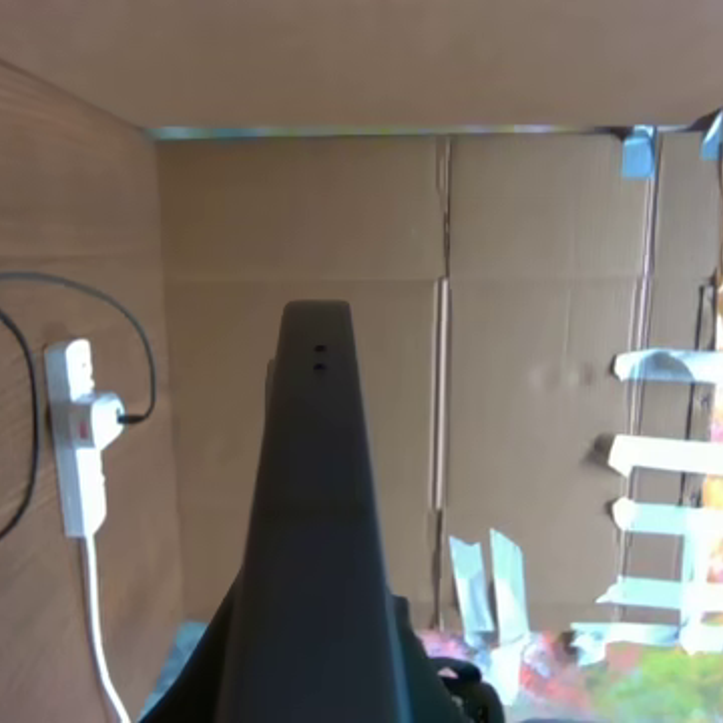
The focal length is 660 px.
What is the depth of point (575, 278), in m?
0.988
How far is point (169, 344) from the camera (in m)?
1.050
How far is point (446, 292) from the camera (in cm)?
100.5
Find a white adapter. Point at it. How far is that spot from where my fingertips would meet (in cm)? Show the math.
Where the fingertips would meet: at (316, 593), depth ≈ 9.5 cm
White adapter: at (87, 410), depth ≈ 64.1 cm
Ahead = object depth − fingertip depth = 64.1 − 9.5 = 54.6 cm
Right of the fingertips ≈ -23.0 cm
Down from the fingertips ≈ 1.4 cm
Straight-line distance = √(ahead² + right² + down²) = √(54.6² + (-23.0)² + 1.4²) = 59.3 cm
